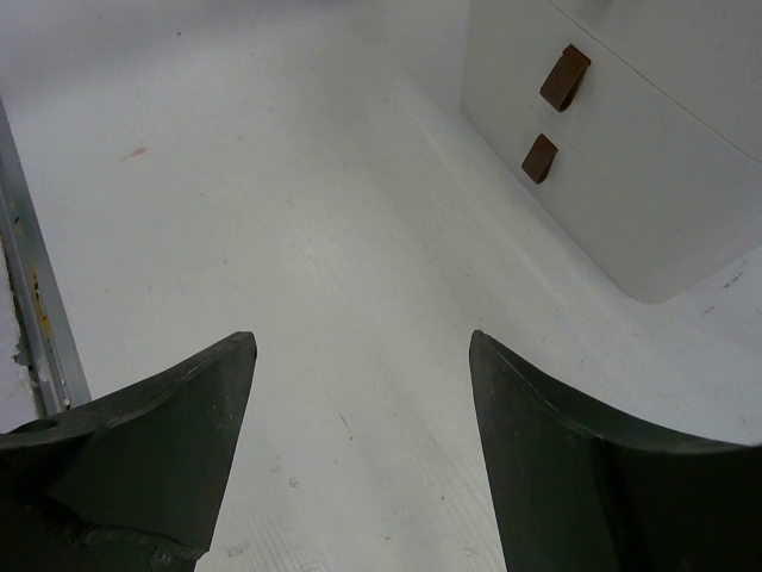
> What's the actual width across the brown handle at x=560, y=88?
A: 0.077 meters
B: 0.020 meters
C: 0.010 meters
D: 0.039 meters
B
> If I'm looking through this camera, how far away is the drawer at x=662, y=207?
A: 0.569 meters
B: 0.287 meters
B
